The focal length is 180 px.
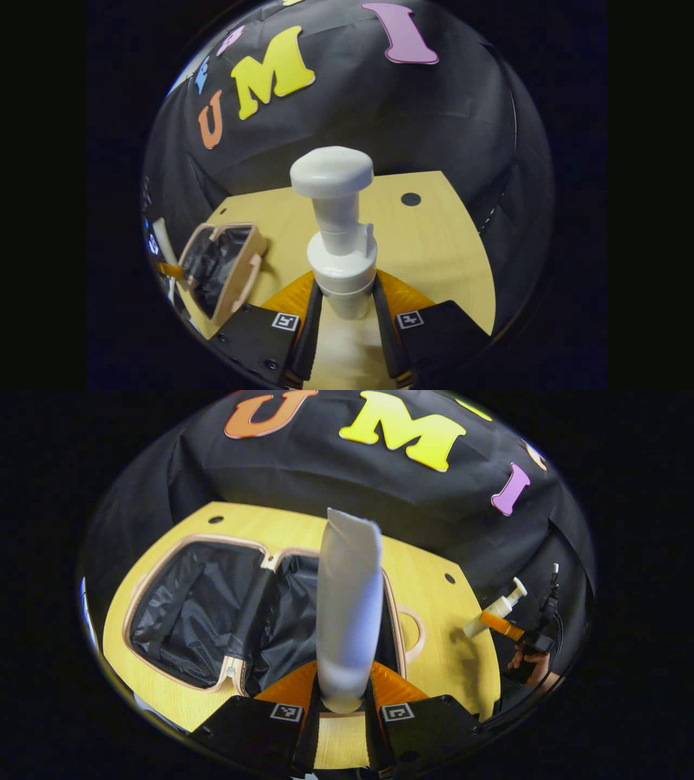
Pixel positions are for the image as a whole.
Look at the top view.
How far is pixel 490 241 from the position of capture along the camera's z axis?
0.716 meters

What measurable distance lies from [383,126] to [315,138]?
0.754 feet

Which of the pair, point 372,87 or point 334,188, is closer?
point 334,188

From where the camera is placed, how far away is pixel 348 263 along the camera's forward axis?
0.098 meters

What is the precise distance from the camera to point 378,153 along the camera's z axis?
56.3cm

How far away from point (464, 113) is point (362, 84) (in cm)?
33.8

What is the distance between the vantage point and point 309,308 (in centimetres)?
9.3

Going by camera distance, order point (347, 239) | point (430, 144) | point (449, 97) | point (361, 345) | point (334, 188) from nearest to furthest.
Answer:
point (334, 188) < point (347, 239) < point (361, 345) < point (449, 97) < point (430, 144)

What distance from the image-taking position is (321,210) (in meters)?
0.081

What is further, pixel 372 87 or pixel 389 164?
pixel 389 164

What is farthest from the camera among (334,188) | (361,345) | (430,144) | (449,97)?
(430,144)

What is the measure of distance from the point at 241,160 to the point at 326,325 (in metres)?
0.722

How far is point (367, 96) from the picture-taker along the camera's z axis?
0.420 metres

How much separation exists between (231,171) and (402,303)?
2.625 ft

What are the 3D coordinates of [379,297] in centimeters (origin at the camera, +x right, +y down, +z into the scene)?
(2.3, 6.5, 10.5)

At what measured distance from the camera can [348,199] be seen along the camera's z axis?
0.254ft

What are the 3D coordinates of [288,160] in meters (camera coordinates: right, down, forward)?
(-0.215, -0.221, 0.630)

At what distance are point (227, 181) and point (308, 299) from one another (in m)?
0.779

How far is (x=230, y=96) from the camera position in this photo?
16.84 inches

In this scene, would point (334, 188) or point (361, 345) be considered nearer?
point (334, 188)

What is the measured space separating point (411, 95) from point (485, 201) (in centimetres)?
61.3

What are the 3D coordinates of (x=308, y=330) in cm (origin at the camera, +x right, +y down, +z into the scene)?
(-2.0, 7.2, 7.3)

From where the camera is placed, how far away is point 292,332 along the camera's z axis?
66 millimetres
